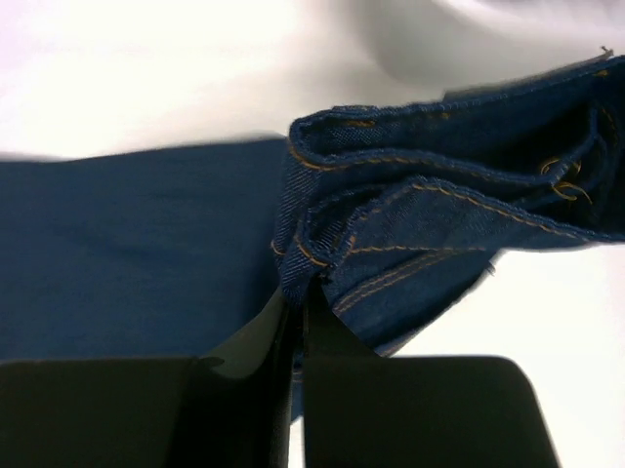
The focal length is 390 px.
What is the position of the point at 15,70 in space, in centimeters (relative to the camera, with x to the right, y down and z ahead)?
(-28.8, -16.1, 36.6)

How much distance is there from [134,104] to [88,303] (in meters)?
0.19

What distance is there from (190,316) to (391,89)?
286mm

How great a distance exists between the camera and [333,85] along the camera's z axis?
1.236 feet

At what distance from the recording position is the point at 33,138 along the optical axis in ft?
1.18

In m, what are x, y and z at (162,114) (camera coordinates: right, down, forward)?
(-0.145, -0.118, 0.366)

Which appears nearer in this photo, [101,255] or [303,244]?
[303,244]

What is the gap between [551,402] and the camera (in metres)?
0.35

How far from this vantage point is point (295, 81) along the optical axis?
0.38m

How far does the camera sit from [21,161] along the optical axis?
0.35 metres

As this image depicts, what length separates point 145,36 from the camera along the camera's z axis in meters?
0.38

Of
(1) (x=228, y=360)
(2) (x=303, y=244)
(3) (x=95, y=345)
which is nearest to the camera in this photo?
(1) (x=228, y=360)

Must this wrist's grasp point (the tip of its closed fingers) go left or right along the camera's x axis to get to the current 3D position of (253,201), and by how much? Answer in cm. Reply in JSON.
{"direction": "left", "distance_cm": 5.1}

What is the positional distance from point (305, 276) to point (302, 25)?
343 mm

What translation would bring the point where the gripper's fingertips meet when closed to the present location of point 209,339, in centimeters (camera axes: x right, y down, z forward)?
(-8.5, 6.9, 18.0)

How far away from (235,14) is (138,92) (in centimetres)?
12.5

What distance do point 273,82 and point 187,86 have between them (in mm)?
83

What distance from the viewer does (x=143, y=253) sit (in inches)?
13.37

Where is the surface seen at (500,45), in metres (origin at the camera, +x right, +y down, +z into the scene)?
(0.164, -0.170, 0.335)

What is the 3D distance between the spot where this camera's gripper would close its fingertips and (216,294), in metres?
0.21

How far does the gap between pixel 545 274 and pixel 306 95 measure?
28.7 cm

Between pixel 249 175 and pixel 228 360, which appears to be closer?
pixel 228 360

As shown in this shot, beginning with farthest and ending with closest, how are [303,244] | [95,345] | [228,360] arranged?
[95,345], [303,244], [228,360]

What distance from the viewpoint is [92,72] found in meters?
0.37

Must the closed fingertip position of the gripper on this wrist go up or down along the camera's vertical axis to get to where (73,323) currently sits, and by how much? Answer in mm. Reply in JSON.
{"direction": "down", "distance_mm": 55}

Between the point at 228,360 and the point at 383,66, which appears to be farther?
the point at 383,66

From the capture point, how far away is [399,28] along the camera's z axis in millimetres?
366
